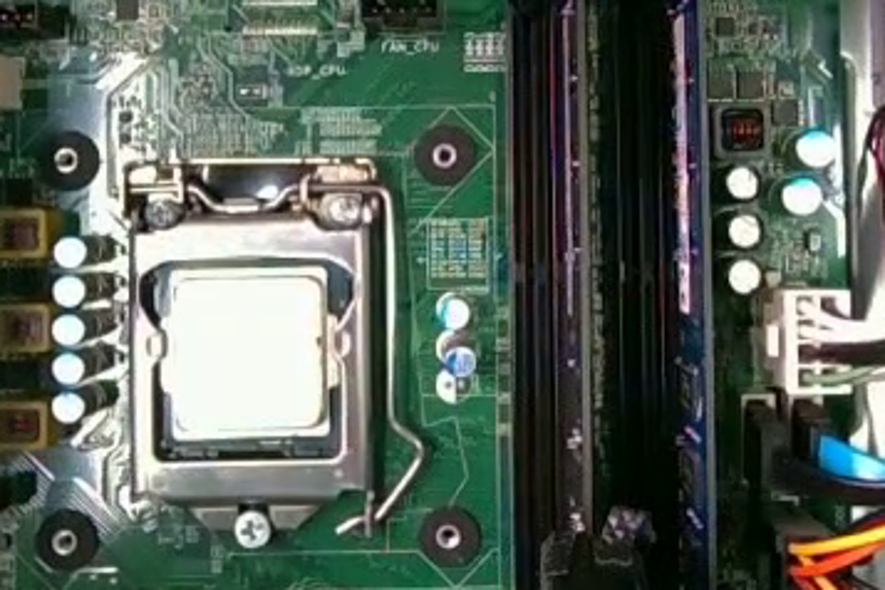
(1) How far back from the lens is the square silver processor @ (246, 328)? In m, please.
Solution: 0.189
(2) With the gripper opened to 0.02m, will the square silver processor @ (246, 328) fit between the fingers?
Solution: No.
